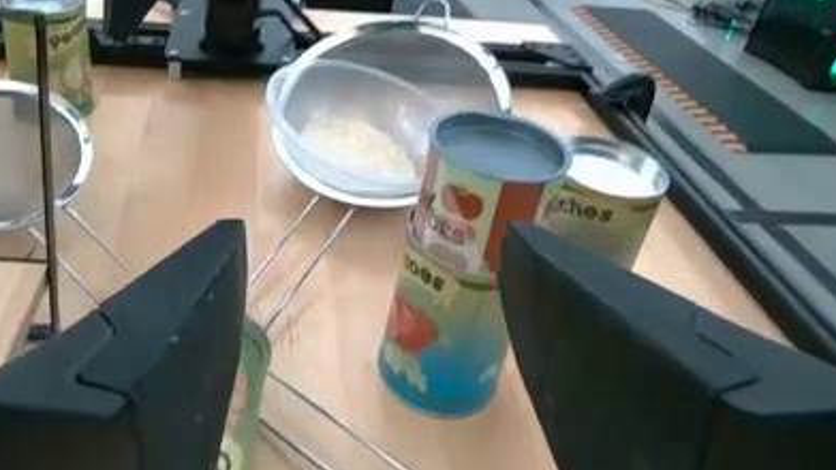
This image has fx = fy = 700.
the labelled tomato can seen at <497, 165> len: 8.1 cm
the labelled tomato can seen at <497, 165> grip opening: 5.6 cm
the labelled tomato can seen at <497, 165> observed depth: 31.1 cm
